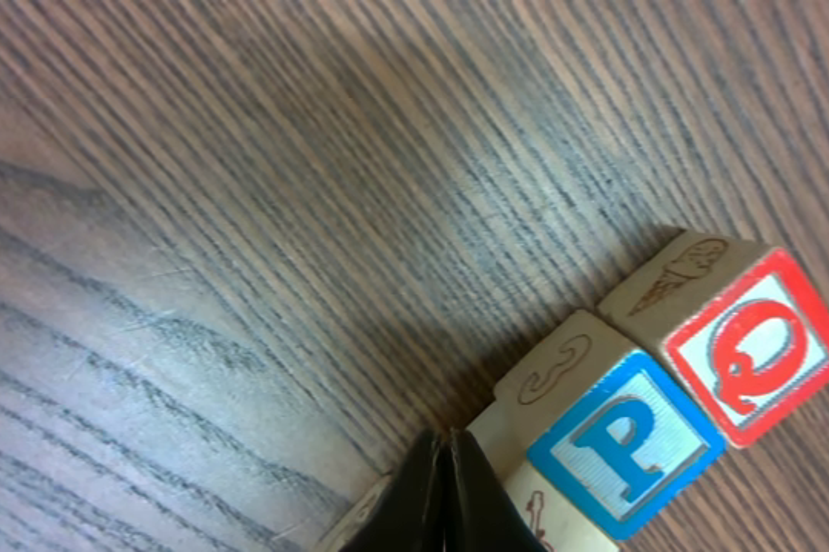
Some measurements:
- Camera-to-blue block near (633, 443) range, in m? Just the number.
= 0.09
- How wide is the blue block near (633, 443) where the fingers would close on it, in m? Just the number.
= 0.03
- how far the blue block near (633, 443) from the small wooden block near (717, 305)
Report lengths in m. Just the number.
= 0.03
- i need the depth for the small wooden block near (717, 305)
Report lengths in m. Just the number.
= 0.09
